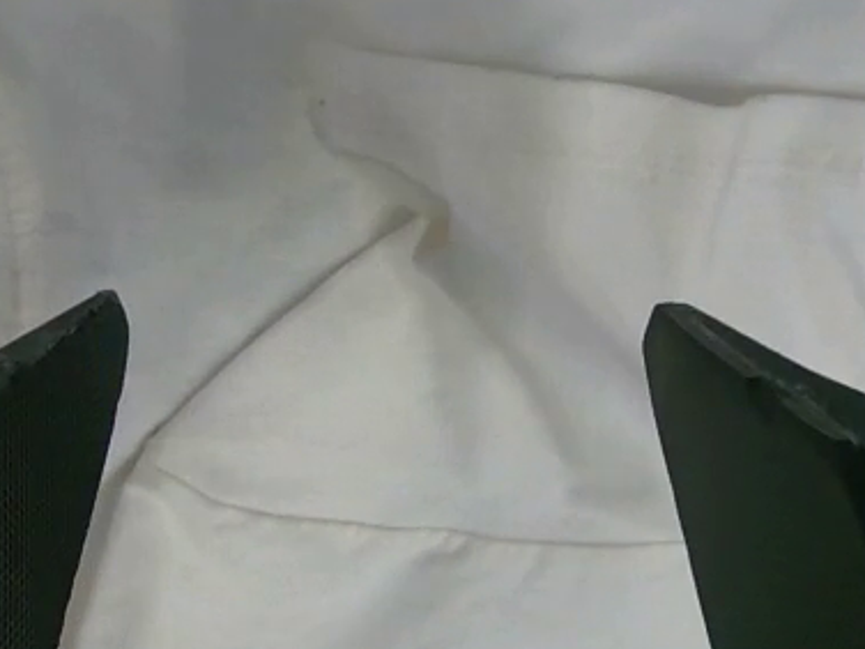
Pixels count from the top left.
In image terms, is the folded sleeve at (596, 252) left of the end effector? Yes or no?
no
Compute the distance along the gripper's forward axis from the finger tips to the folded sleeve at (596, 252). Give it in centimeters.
The folded sleeve at (596, 252): 5.5 centimeters.
